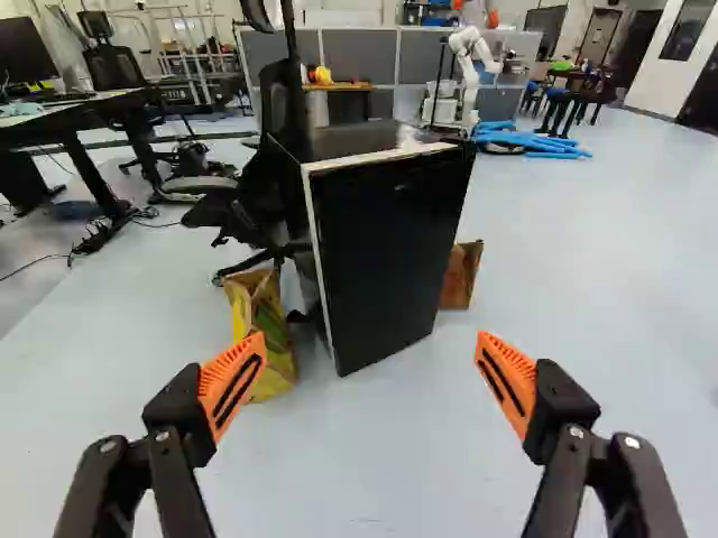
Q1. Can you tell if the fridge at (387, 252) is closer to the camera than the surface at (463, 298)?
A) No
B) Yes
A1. B) Yes

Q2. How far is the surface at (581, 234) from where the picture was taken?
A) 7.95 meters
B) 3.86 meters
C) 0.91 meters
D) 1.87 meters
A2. D) 1.87 meters

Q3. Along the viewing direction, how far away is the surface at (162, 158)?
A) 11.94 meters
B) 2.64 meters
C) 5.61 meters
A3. B) 2.64 meters

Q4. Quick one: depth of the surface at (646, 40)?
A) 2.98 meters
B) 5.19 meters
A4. B) 5.19 meters

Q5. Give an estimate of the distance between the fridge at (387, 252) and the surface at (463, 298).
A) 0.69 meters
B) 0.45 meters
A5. A) 0.69 meters

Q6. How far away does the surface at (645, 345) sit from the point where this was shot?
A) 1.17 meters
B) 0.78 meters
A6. A) 1.17 meters

